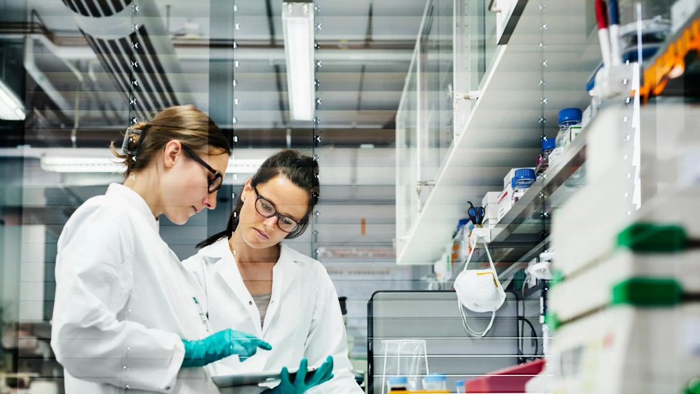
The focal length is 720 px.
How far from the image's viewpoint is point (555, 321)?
3.17 feet

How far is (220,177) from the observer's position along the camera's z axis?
2.34 metres

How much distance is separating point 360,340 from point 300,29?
112cm

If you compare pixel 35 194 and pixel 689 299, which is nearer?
pixel 689 299

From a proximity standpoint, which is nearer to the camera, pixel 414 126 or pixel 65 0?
pixel 65 0

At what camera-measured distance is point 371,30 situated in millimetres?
2756

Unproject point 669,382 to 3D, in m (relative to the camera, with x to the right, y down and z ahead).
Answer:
(0.33, 0.19, 0.74)

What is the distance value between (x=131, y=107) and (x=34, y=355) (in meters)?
0.86

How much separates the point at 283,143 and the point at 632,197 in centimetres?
147

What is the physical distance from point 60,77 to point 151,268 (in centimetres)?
91

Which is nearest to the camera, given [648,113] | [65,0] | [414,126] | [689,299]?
[689,299]

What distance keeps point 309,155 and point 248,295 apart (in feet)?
1.73

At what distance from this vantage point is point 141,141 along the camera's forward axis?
7.73 feet

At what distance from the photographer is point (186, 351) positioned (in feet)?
6.63

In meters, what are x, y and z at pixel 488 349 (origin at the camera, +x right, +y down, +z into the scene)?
(0.46, 0.51, 2.40)

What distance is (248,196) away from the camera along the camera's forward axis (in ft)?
7.70

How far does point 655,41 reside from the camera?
130 cm

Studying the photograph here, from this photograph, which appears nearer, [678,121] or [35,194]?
[678,121]

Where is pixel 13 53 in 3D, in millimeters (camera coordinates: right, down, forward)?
(-1202, -510, 2576)

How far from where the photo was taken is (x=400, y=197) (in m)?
2.84

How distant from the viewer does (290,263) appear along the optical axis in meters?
2.35

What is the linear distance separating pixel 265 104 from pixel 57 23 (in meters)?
0.83

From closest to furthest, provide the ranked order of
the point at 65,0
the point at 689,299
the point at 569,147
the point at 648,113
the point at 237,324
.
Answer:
the point at 689,299
the point at 648,113
the point at 569,147
the point at 237,324
the point at 65,0
